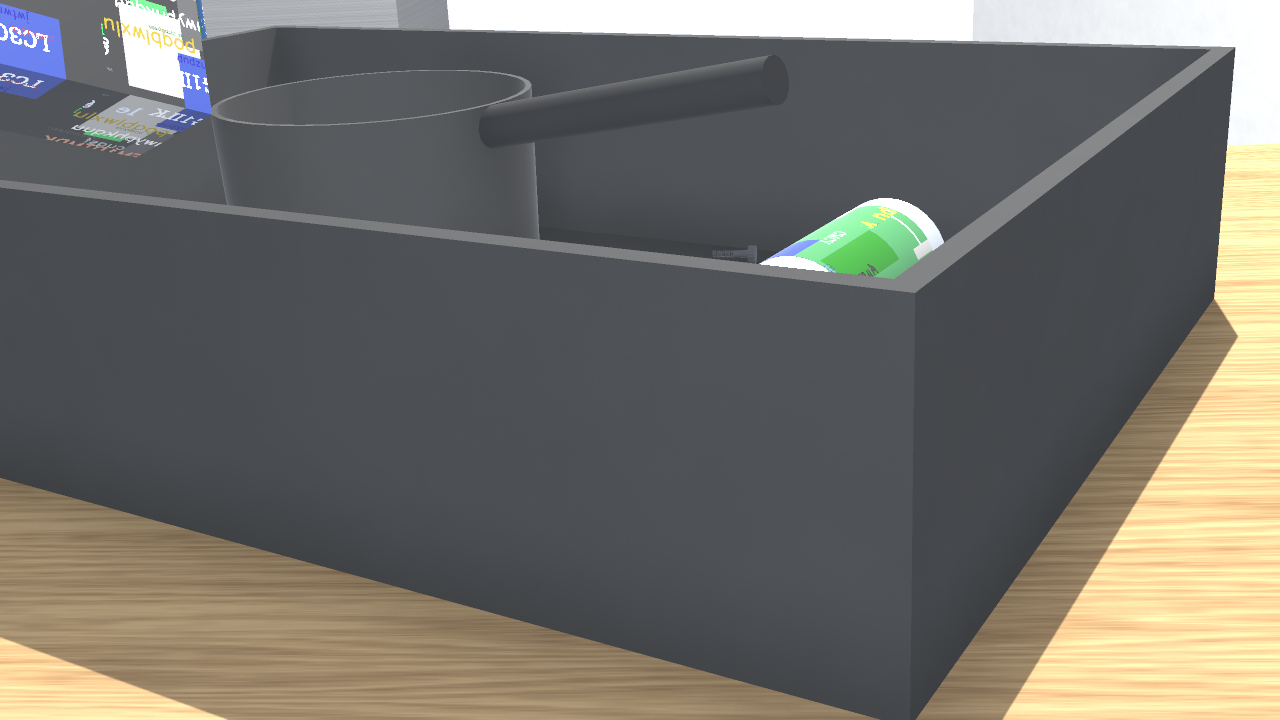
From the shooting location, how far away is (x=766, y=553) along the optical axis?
0.387 m

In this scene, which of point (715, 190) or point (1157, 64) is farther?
point (715, 190)

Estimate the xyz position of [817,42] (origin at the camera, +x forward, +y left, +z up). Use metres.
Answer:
(0.754, -0.093, 0.166)

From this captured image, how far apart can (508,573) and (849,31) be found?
3570mm

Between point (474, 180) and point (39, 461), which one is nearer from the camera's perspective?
point (39, 461)

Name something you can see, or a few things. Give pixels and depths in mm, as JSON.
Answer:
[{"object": "bolt", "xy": [738, 254], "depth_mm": 787}]

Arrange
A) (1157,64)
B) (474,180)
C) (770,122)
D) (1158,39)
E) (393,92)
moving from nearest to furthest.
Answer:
(1157,64)
(474,180)
(770,122)
(393,92)
(1158,39)

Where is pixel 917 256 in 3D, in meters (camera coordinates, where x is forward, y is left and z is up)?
(0.642, -0.123, 0.046)

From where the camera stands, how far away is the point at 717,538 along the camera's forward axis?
394 millimetres

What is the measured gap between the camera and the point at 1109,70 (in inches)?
26.85

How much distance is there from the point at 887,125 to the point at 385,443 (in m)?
0.392

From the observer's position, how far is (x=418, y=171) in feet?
2.332

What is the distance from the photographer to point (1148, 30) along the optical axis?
5.018m

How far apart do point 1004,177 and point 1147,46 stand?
0.092 meters

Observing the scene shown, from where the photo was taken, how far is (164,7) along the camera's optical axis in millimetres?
737

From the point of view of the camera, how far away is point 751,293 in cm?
36.4

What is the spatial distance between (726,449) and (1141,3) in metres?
5.111

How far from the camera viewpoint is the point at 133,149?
76.6 centimetres
